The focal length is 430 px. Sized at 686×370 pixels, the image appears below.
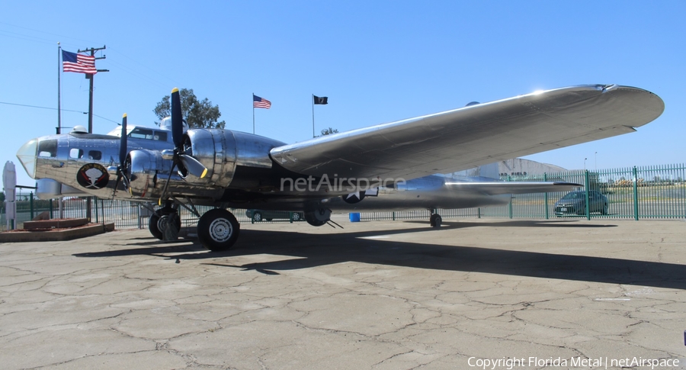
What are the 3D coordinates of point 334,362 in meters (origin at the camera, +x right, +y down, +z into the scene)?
(-0.06, 1.18, 2.85)

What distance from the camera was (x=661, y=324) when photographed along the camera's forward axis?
11.4 ft

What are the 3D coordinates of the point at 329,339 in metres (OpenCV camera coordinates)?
(-0.10, 1.20, 3.32)

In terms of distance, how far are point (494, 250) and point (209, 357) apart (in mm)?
6966

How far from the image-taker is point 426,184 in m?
15.2

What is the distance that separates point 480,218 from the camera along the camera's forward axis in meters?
22.8

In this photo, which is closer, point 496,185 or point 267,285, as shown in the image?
point 267,285

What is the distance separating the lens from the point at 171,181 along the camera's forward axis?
9.03m

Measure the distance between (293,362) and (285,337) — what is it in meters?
0.53

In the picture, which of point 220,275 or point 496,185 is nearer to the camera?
point 220,275

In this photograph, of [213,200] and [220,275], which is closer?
[220,275]

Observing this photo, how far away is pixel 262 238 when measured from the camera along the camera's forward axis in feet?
41.1

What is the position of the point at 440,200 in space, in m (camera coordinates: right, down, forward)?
(3.57, 0.56, 15.67)

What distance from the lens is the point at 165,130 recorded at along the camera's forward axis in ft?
39.5

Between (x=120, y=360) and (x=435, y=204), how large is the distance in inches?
542

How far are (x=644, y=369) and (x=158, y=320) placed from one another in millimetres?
3766

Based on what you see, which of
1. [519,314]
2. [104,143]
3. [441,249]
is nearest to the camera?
[519,314]

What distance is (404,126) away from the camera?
645 cm

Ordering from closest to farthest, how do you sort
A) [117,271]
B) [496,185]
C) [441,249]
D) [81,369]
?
[81,369] → [117,271] → [441,249] → [496,185]

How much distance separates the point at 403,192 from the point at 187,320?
1119 cm

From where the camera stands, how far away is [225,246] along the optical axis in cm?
895

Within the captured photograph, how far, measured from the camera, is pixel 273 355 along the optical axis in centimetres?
298

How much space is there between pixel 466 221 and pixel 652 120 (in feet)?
48.7
